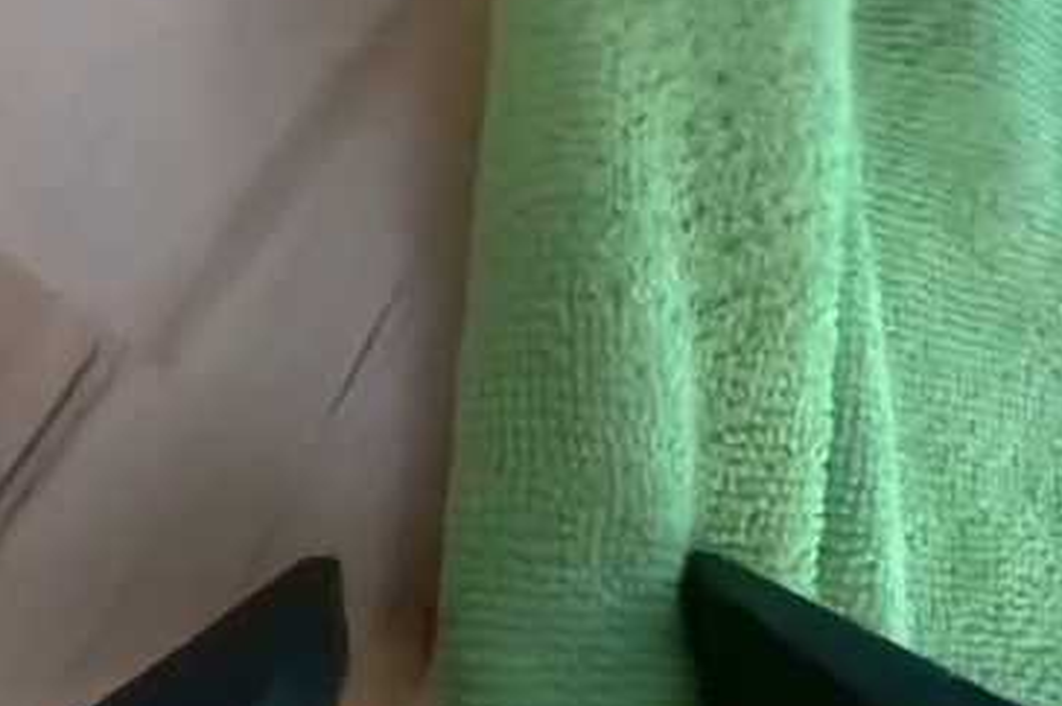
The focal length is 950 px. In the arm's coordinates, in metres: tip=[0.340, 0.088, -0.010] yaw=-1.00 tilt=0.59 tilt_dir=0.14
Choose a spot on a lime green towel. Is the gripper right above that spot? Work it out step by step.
Lime green towel: pixel (911, 316)
Where the gripper would land: (517, 596)
Error right in the image ≈ 0.053 m
Error up in the image ≈ 0.037 m
Image right, in the arm's axes = (cos(yaw), sin(yaw)) = (cos(-1.00), sin(-1.00)) = (0.540, -0.841)
Image up, in the arm's axes = (-sin(yaw), cos(yaw)) = (0.841, 0.540)
Move = error right * image right + error up * image up = 0.053 * (0.540, -0.841) + 0.037 * (0.841, 0.540) = (0.060, -0.025) m
Target = tip + move = (0.340, 0.088) + (0.060, -0.025) = (0.400, 0.063) m
Length of the move = sqrt(0.060^2 + (-0.025)^2) = 0.065 m
Lined up (within 0.02 m)? 0.065 >= 0.02, so no
